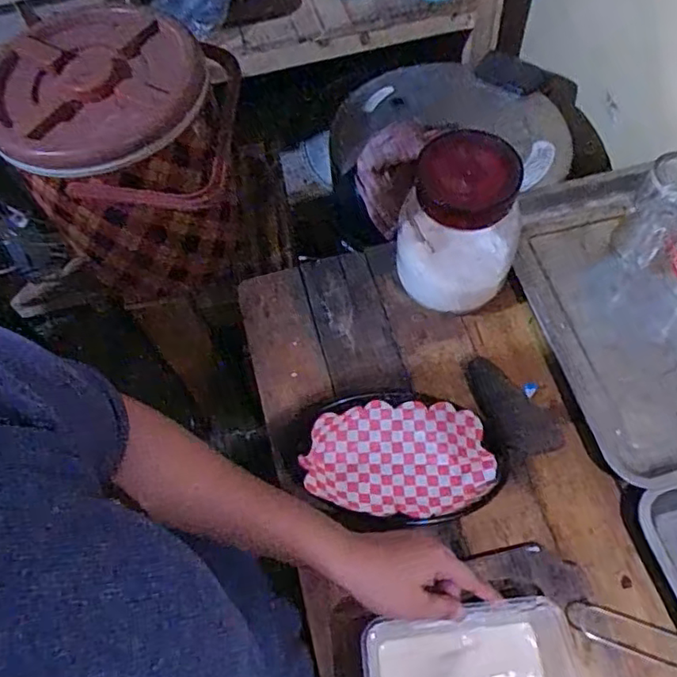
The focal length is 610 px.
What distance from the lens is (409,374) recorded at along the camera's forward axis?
28.00 inches

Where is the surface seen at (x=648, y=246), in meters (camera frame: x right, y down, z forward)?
(0.374, -0.111, 0.741)

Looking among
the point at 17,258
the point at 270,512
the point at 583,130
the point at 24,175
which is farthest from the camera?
the point at 17,258

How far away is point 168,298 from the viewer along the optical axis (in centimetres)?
95.6

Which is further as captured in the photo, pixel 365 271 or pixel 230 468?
pixel 365 271

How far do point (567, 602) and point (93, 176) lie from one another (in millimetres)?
668

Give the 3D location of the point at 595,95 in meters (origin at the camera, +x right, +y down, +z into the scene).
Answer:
(0.443, -0.418, 1.049)

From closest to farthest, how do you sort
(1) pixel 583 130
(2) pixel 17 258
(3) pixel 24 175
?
1. (3) pixel 24 175
2. (1) pixel 583 130
3. (2) pixel 17 258

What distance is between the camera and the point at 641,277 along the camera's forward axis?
0.76m

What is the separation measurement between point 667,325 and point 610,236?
14.1 centimetres

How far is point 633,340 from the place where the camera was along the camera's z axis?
708mm

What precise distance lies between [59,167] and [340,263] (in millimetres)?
351

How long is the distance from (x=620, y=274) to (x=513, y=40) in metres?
0.62

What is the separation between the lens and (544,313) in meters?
0.71

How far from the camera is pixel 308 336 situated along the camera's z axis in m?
0.75

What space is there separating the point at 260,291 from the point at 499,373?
0.992ft

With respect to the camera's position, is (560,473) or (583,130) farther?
(583,130)

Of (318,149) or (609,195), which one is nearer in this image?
(609,195)

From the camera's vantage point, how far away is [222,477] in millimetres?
499

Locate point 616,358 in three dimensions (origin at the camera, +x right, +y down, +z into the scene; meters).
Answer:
(0.315, 0.022, 0.699)

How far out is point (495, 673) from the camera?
0.54m

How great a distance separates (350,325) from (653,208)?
0.38 metres

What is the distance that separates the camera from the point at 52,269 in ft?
4.74
